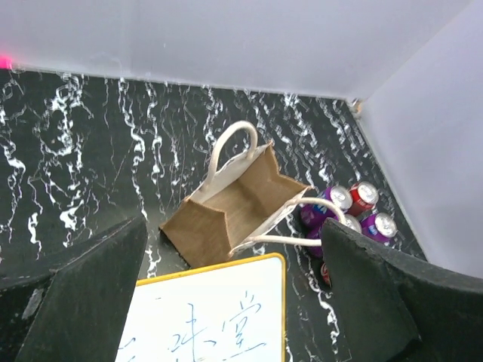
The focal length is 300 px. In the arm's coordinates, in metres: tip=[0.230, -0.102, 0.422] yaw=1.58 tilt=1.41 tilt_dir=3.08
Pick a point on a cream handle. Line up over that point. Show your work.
Cream handle: at (242, 124)
Going straight down, the gripper lands at: (148, 300)
Error right in the picture: about 0.080 m
Error up in the picture: about 0.226 m
Picture right, in the arm's axes = (cos(yaw), sin(yaw)) = (cos(1.58), sin(1.58)) = (-0.009, 1.000)
Picture up, in the arm's axes = (-sin(yaw), cos(yaw)) = (-1.000, -0.009)
Move = error right * picture right + error up * picture up = 0.080 * (-0.009, 1.000) + 0.226 * (-1.000, -0.009) = (-0.227, 0.078) m
Goal = tip + move = (0.230, -0.102) + (-0.227, 0.078) = (0.003, -0.024) m
Length of the move = sqrt((-0.227)^2 + 0.078^2) = 0.240 m
Lined up already (within 0.02 m)? 0.240 >= 0.02, so no
